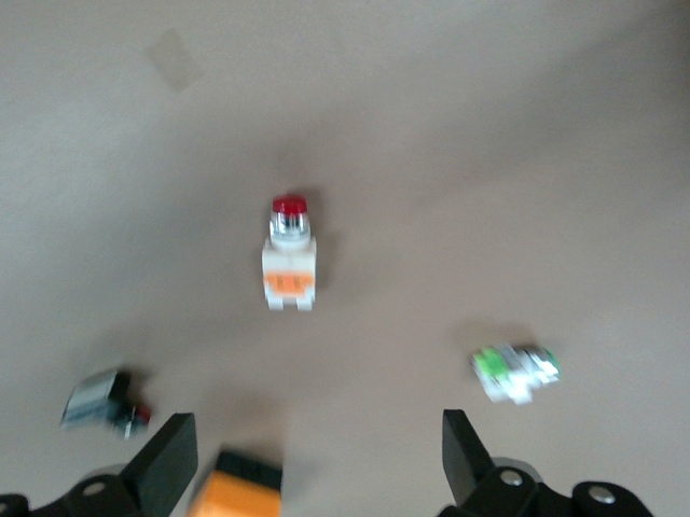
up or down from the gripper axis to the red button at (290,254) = up
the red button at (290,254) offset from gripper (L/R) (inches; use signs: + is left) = 1
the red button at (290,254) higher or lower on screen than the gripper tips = higher
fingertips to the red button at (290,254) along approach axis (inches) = 5
